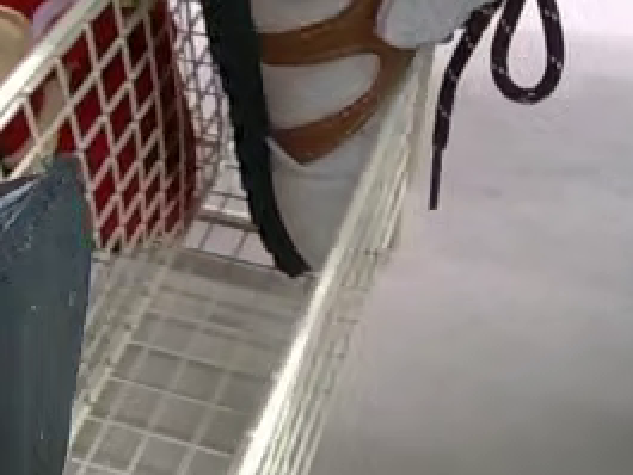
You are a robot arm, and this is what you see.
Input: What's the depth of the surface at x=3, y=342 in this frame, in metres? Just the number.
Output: 0.075
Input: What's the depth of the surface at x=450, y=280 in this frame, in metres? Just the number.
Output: 0.327
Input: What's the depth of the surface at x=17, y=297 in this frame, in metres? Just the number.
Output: 0.078
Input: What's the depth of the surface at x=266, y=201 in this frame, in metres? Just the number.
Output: 0.227
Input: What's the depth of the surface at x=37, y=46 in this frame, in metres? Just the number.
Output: 0.182
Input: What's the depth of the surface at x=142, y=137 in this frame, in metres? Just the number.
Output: 0.246
